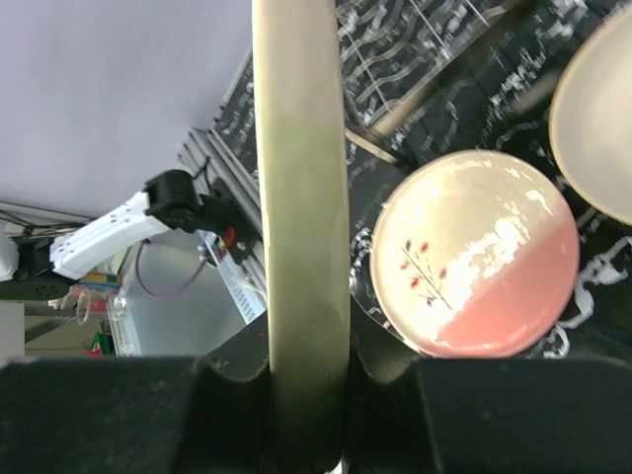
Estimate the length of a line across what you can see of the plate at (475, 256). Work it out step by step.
Actual span: about 20.7 cm
Edges: (371, 253), (578, 253)
Span in the image = 578 - 371 = 207 px
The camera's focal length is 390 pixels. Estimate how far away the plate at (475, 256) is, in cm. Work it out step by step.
Depth = focal length * actual span / span in the image = 390 * 20.7 / 207 = 39.0 cm
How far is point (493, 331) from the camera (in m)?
0.354
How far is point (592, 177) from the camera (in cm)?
30.7
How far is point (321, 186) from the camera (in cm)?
7.3
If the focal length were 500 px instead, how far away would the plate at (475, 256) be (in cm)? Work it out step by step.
Depth = focal length * actual span / span in the image = 500 * 20.7 / 207 = 50.0 cm
